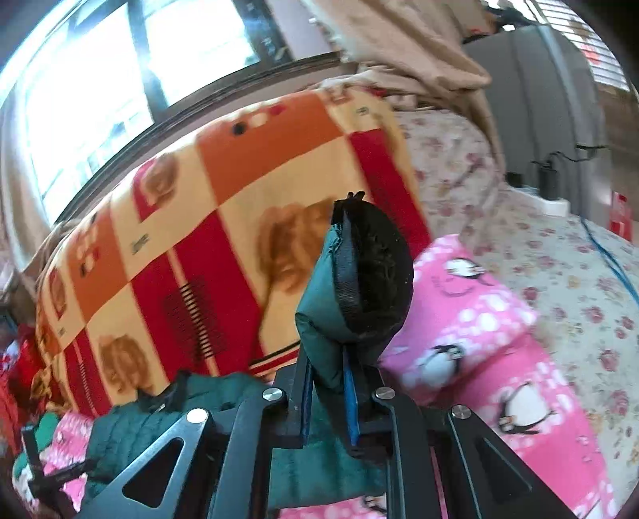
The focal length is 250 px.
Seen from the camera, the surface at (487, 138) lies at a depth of 55.6 cm.
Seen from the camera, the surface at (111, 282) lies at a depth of 40.1 cm.
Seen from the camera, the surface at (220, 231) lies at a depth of 39.2 cm.
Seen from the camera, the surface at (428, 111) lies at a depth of 41.5 cm.
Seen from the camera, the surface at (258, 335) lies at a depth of 39.0 cm.
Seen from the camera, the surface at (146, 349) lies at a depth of 40.1 cm.
